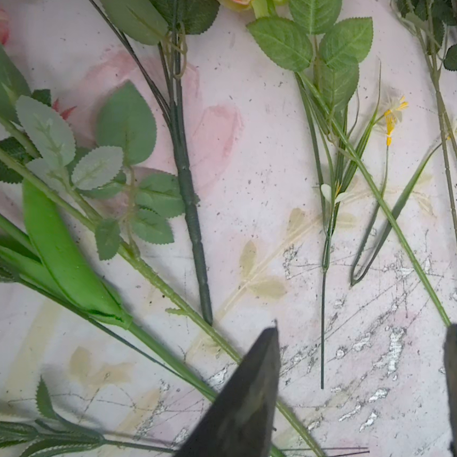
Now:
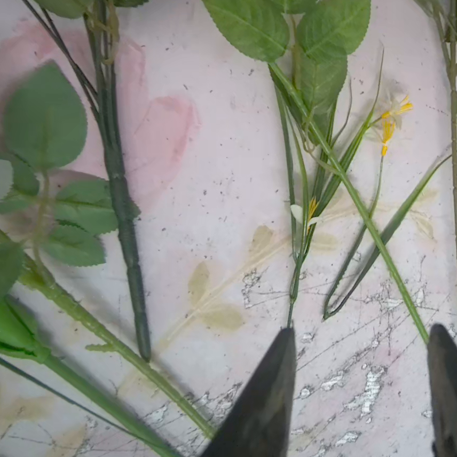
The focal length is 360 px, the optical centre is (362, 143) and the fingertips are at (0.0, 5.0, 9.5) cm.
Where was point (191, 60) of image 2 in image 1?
[234, 76]
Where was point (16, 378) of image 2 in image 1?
[104, 345]
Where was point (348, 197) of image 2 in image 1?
[363, 182]
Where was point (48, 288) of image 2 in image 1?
[135, 260]
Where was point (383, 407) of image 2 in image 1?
[405, 365]
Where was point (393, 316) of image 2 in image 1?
[407, 283]
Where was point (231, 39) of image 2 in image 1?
[270, 55]
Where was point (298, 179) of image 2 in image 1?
[325, 164]
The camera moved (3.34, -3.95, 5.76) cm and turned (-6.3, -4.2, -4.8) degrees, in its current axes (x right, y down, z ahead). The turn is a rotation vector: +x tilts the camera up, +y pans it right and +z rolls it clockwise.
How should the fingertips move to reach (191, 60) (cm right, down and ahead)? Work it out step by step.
In image 1: (234, 76)
Lens distortion: small
With the camera's turn undone = (234, 76) rotated by (6.3, 4.2, 4.8) degrees = (268, 27)
Shift in x = 268 − 191 = 77 px
Pixels from centre = 268 − 362 = -94 px
Depth = (focal length × move right − pixels from centre × move ahead) / shift = (360 × 3.34 − (-94) × 5.76) / 77 = (1202.4 − (-541.44)) / 77 = 1743.84 / 77 = 22.6 cm
Right of the camera ≈ -10.7 cm
Down from the camera ≈ -4.9 cm
From the fingertips = (right, down, depth) − fingertips = (-10.7, -4.9, 22.6) − (0.0, 5.0, 9.5) = (-10.7, -9.9, 13.1) cm
Between the fingers? no
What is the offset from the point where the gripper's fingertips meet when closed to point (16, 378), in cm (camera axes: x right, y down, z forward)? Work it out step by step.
In image 1: (104, 345)
Lens distortion: small
With the camera's turn undone = (104, 345) rotated by (6.3, 4.2, 4.8) degrees = (140, 269)
Shift in x = 140 − 16 = 124 px
Pixels from centre = 140 − 362 = -222 px
Depth = (focal length × move right − pixels from centre × move ahead) / shift = (360 × 3.34 − (-222) × 5.76) / 124 = (1202.4 − (-1278.72)) / 124 = 2481.12 / 124 = 20.0 cm
Right of the camera ≈ -19.3 cm
Down from the camera ≈ 12.3 cm
From the fingertips = (right, down, depth) − fingertips = (-19.3, 12.3, 20.0) − (0.0, 5.0, 9.5) = (-19.3, 7.3, 10.5) cm
Between the fingers? no
